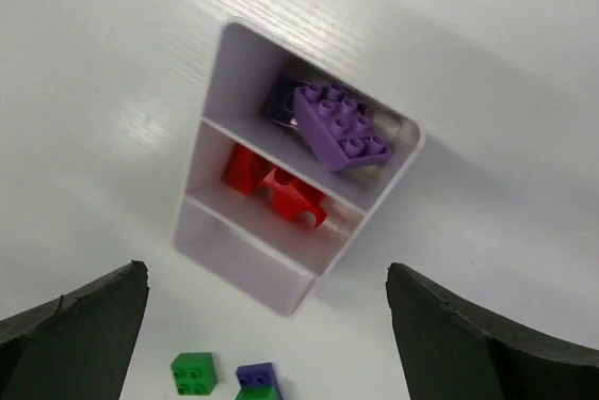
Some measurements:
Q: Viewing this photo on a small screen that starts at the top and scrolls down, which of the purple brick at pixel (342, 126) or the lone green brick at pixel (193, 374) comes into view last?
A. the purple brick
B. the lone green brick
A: B. the lone green brick
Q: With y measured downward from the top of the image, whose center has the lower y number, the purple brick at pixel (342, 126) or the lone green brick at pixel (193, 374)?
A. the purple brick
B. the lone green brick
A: A. the purple brick
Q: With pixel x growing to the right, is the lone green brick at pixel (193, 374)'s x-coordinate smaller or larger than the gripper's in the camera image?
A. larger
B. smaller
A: B. smaller
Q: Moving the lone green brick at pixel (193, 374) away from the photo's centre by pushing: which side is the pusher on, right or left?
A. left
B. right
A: B. right
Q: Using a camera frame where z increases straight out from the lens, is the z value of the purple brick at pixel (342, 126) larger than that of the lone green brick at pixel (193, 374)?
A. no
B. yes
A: A. no
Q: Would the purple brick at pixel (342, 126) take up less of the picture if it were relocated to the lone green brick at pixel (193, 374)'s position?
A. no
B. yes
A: B. yes
